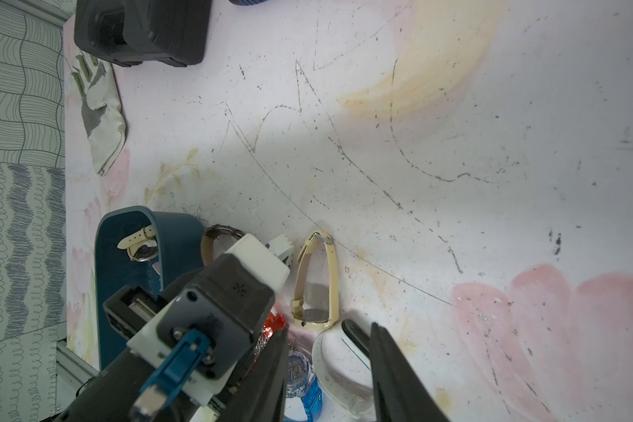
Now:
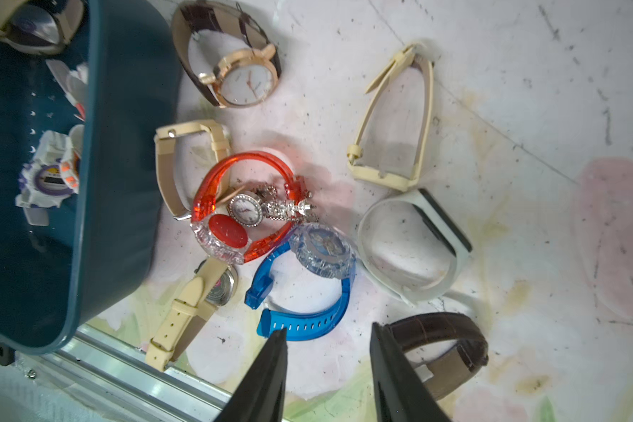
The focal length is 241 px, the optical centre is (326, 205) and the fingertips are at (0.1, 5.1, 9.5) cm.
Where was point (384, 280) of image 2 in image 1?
[336, 394]
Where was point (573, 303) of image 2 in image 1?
[489, 409]
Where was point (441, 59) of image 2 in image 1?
[339, 230]
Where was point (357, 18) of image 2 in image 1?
[290, 214]
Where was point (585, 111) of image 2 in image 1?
[435, 251]
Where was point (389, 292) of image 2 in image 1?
[339, 405]
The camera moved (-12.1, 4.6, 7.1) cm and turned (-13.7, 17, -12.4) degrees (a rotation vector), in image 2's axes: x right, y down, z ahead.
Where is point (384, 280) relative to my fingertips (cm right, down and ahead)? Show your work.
In image 1: (336, 394)
Lens distortion: small
With the camera's turn undone = (336, 394) rotated by (13.7, -17, 12.4) degrees = (235, 312)
Shift in x = 235 - 384 = -149 px
Pixels from centre = 235 - 326 = -91 px
Depth = (focal length * move right - pixels from centre * move ahead) / shift = (241 * (-12.1) - (-91) * 7.1) / (-149) = (-2916.1 - (-646.1)) / (-149) = -2270 / (-149) = 15.2 cm
Right of the camera ~ 3.7 cm
Down from the camera ~ 4.4 cm
From the fingertips = (right, down, depth) - fingertips = (3.7, 4.4, 15.2) - (0.1, 5.1, 9.5) = (3.6, -0.7, 5.7) cm
Between the fingers? no
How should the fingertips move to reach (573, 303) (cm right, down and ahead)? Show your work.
In image 1: (489, 409)
Lens distortion: small
With the camera's turn undone = (489, 409) rotated by (13.7, -17, 12.4) degrees = (356, 326)
Shift in x = 356 - 573 = -217 px
Pixels from centre = 356 - 326 = 30 px
Depth = (focal length * move right - pixels from centre * move ahead) / shift = (241 * (-12.1) - 30 * 7.1) / (-217) = (-2916.1 - 213) / (-217) = -3129.1 / (-217) = 14.4 cm
Right of the camera ~ 14.9 cm
Down from the camera ~ 5.5 cm
From the fingertips = (right, down, depth) - fingertips = (14.9, 5.5, 14.4) - (0.1, 5.1, 9.5) = (14.8, 0.4, 4.9) cm
Between the fingers? no
